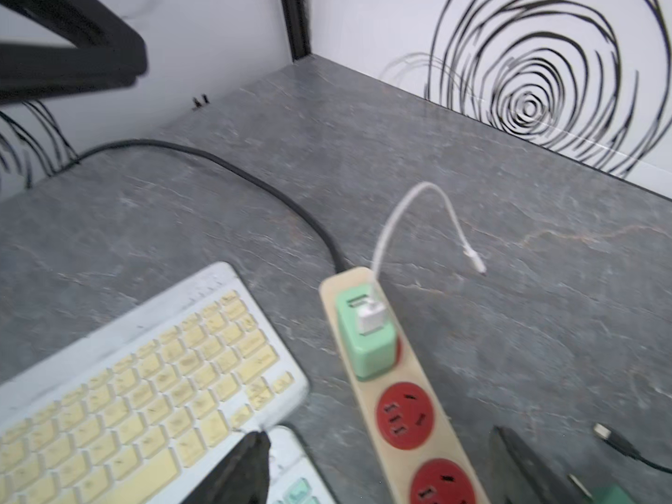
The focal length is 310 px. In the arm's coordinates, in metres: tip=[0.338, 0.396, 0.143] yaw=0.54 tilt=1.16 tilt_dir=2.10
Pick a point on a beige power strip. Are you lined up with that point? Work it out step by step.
Beige power strip: pixel (402, 462)
Spot straight below the gripper: (373, 495)
Error right in the picture ≈ 0.016 m
Error up in the picture ≈ 0.013 m
Picture right, in the arm's axes = (cos(yaw), sin(yaw)) = (cos(0.54), sin(0.54)) = (0.858, 0.514)
Picture up, in the arm's axes = (-sin(yaw), cos(yaw)) = (-0.514, 0.858)
Move = error right × picture right + error up × picture up = 0.016 × (0.858, 0.514) + 0.013 × (-0.514, 0.858) = (0.007, 0.019) m
New position = tip + move = (0.338, 0.396) + (0.007, 0.019) = (0.345, 0.415) m
Distance to move = √(0.007² + 0.019²) = 0.02025 m
Lined up (within 0.02 m)? 0.02025 ≥ 0.02, so no
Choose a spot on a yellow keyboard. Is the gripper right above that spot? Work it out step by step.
Yellow keyboard: pixel (126, 437)
Spot straight below the gripper: (373, 495)
Error right in the picture ≈ -0.167 m
Error up in the picture ≈ 0.028 m
Picture right, in the arm's axes = (cos(yaw), sin(yaw)) = (cos(0.54), sin(0.54)) = (0.858, 0.514)
Picture up, in the arm's axes = (-sin(yaw), cos(yaw)) = (-0.514, 0.858)
Move = error right × picture right + error up × picture up = -0.167 × (0.858, 0.514) + 0.028 × (-0.514, 0.858) = (-0.158, -0.062) m
New position = tip + move = (0.338, 0.396) + (-0.158, -0.062) = (0.180, 0.334) m
Distance to move = √((-0.158)² + (-0.062)²) = 0.170 m
Lined up (within 0.02 m)? 0.170 ≥ 0.02, so no
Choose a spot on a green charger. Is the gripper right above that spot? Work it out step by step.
Green charger: pixel (371, 350)
Spot straight below the gripper: (373, 495)
Error right in the picture ≈ -0.003 m
Error up in the picture ≈ 0.055 m
Picture right, in the arm's axes = (cos(yaw), sin(yaw)) = (cos(0.54), sin(0.54)) = (0.858, 0.514)
Picture up, in the arm's axes = (-sin(yaw), cos(yaw)) = (-0.514, 0.858)
Move = error right × picture right + error up × picture up = -0.003 × (0.858, 0.514) + 0.055 × (-0.514, 0.858) = (-0.031, 0.046) m
New position = tip + move = (0.338, 0.396) + (-0.031, 0.046) = (0.307, 0.442) m
Distance to move = √((-0.031)² + 0.046²) = 0.055 m
Lined up (within 0.02 m)? 0.055 ≥ 0.02, so no
